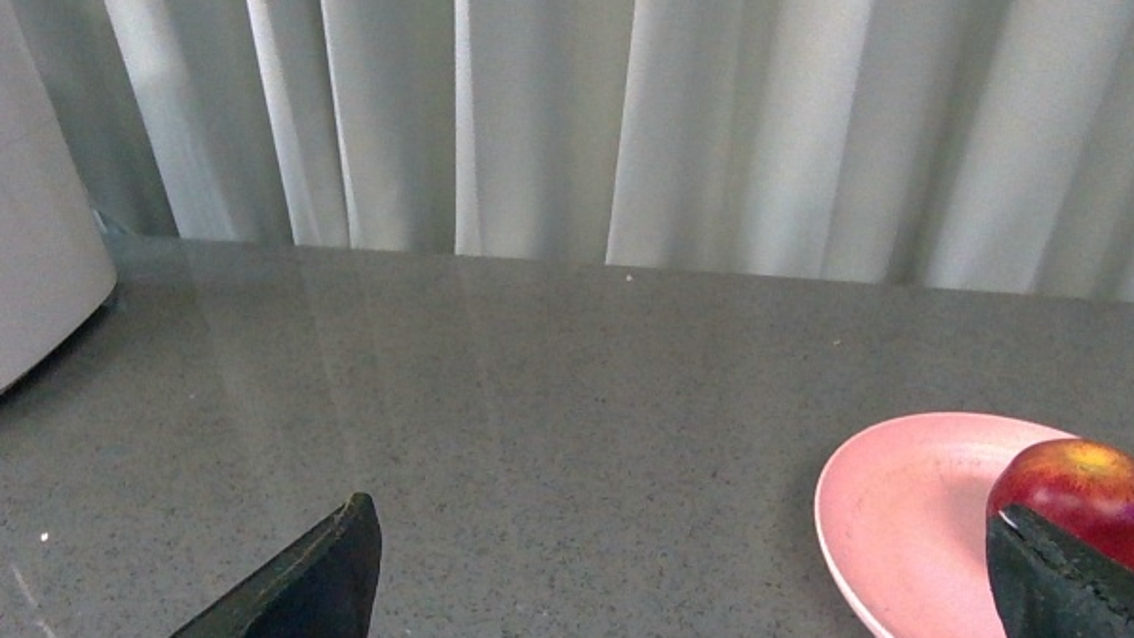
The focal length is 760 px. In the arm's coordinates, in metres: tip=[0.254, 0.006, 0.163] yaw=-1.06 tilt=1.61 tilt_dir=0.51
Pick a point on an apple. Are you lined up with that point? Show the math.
Apple: at (1079, 496)
Where the gripper would land, going straight down: below the picture
Gap right in the picture ≈ 0.220 m
Gap up in the picture ≈ 0.206 m
Picture right, in the arm's axes = (cos(yaw), sin(yaw)) = (cos(-1.06), sin(-1.06)) = (0.489, -0.872)
Picture up, in the arm's axes = (-sin(yaw), cos(yaw)) = (0.872, 0.489)
Move = gap right * picture right + gap up * picture up = 0.220 * (0.489, -0.872) + 0.206 * (0.872, 0.489) = (0.287, -0.091) m
Target = tip + move = (0.254, 0.006) + (0.287, -0.091) = (0.541, -0.085) m
Length of the move = sqrt(0.287^2 + (-0.091)^2) = 0.301 m
Lined up (within 0.02 m)? 0.301 >= 0.02, so no
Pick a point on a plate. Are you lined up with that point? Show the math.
Plate: at (903, 540)
Where the gripper would land, going straight down: below the picture
Gap right in the picture ≈ 0.163 m
Gap up in the picture ≈ 0.247 m
Picture right, in the arm's axes = (cos(yaw), sin(yaw)) = (cos(-1.06), sin(-1.06)) = (0.489, -0.872)
Picture up, in the arm's axes = (-sin(yaw), cos(yaw)) = (0.872, 0.489)
Move = gap right * picture right + gap up * picture up = 0.163 * (0.489, -0.872) + 0.247 * (0.872, 0.489) = (0.295, -0.021) m
Target = tip + move = (0.254, 0.006) + (0.295, -0.021) = (0.549, -0.015) m
Length of the move = sqrt(0.295^2 + (-0.021)^2) = 0.296 m
Lined up (within 0.02 m)? 0.296 >= 0.02, so no
